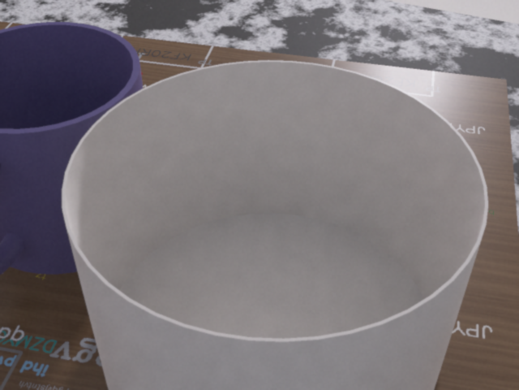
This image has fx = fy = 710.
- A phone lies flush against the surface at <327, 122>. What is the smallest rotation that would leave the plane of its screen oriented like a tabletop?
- 89°
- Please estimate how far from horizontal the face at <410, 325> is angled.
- 90°
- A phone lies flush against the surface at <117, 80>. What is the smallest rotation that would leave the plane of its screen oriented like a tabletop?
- 90°
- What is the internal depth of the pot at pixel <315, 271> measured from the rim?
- 8.9 cm
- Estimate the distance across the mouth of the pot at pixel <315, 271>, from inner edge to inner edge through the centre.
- 14.6 cm
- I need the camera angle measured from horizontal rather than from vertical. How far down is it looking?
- 42°
